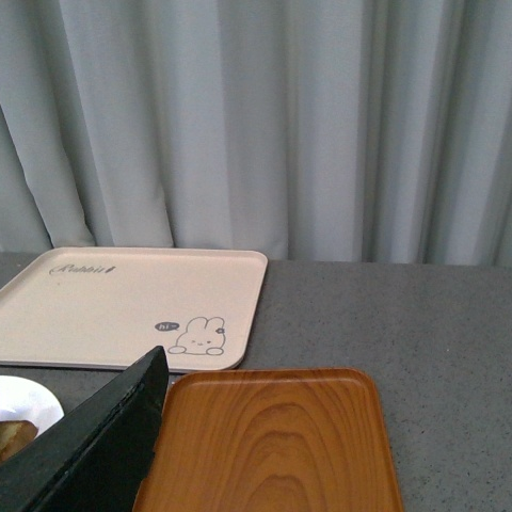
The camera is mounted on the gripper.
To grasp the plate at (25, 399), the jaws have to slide left.
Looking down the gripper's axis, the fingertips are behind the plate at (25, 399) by 22 cm.
